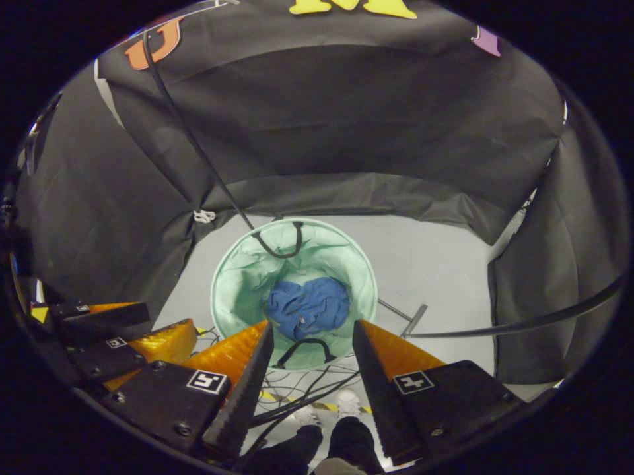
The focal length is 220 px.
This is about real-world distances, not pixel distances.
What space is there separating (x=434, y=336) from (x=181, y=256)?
1185mm

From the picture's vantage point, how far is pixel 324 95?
1.547 ft

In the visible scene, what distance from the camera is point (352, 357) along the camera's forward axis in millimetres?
550

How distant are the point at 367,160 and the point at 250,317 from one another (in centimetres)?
69.3

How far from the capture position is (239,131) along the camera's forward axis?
59.1 centimetres

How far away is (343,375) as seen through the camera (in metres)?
0.511

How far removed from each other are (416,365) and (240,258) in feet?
1.397

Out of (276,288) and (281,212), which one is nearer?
(276,288)

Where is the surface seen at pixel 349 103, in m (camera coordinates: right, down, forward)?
(0.096, -0.441, 0.492)

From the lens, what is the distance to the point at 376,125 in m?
0.561

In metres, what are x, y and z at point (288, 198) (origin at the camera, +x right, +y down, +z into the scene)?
(-0.130, -0.199, 0.941)

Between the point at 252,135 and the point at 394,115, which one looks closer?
the point at 394,115

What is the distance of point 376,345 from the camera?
106 millimetres

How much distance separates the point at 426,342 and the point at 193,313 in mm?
997

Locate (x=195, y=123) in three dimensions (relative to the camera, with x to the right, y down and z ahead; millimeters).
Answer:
(-410, -448, 534)

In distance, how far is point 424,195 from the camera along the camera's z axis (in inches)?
34.56

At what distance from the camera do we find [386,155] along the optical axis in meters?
0.689

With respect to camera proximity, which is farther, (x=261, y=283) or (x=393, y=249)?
(x=393, y=249)

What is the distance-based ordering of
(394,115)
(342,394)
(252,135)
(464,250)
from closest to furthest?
(342,394), (394,115), (252,135), (464,250)

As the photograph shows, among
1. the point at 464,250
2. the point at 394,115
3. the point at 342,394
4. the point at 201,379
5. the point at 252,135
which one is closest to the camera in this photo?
the point at 201,379

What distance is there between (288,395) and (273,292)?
0.390 m

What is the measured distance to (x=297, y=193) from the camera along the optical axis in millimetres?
918

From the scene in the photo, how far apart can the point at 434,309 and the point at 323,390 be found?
0.524m
